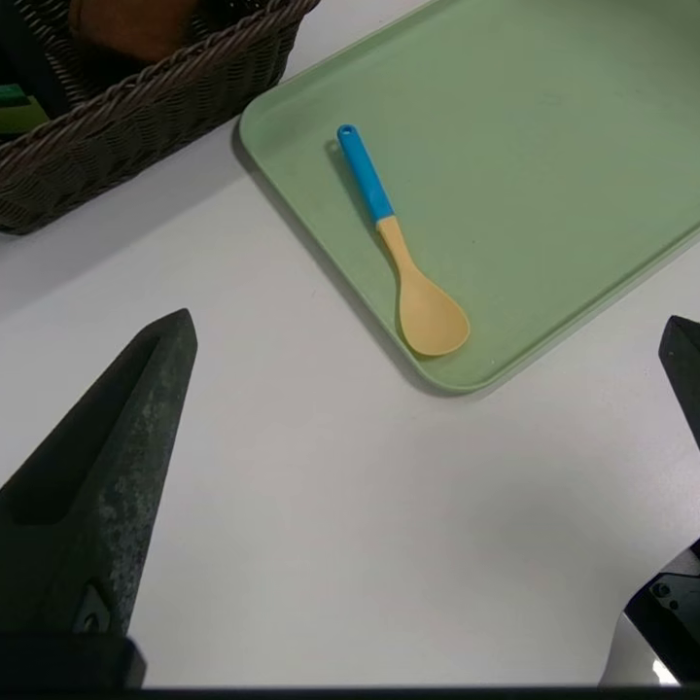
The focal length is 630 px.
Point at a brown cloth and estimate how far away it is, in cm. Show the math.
Location: (139, 27)
Edge pixels: (74, 31), (187, 31)
Size in the image = 187 - 74 = 113 px
Physical size ≈ 7.4 cm
Depth = focal length * physical size / size in the image = 630 * 7.4 / 113 = 41.3 cm
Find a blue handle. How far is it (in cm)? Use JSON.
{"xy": [346, 134], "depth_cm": 43.0}
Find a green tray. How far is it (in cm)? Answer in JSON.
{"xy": [579, 124], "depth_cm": 45.6}
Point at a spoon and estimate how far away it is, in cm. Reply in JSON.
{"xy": [433, 317], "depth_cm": 39.8}
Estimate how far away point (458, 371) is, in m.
0.393
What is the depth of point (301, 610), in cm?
34.9
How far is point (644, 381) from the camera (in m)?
0.392
